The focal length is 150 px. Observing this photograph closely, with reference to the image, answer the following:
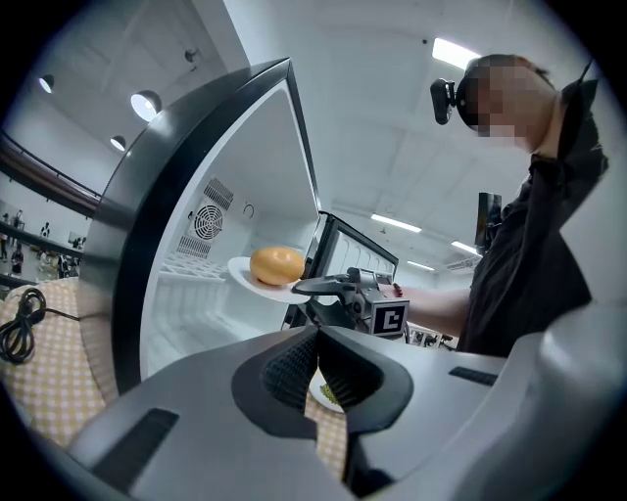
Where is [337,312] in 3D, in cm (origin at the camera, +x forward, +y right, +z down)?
(23.1, 3.6, 10.0)

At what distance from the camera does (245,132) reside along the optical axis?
0.601ft

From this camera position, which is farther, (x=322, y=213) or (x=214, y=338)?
(x=322, y=213)

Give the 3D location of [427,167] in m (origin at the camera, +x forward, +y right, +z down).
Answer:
(2.309, 2.243, -1.688)

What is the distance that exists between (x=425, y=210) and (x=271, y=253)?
14.553ft

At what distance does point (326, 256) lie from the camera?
0.445m

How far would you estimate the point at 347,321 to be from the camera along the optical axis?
220mm

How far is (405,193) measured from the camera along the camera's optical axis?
3142 millimetres

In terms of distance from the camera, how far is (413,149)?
210.9 cm

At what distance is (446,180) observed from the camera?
2.327 metres

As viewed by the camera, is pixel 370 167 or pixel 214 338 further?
pixel 370 167

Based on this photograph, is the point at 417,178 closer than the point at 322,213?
No

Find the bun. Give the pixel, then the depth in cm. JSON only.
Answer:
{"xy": [276, 264], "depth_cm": 22.6}

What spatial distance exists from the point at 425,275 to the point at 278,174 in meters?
6.931

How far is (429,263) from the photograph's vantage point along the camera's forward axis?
16.497ft

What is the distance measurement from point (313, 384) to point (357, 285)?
30.7 cm

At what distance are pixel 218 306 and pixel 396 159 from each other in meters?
3.469

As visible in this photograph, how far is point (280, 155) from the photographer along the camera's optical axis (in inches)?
9.00
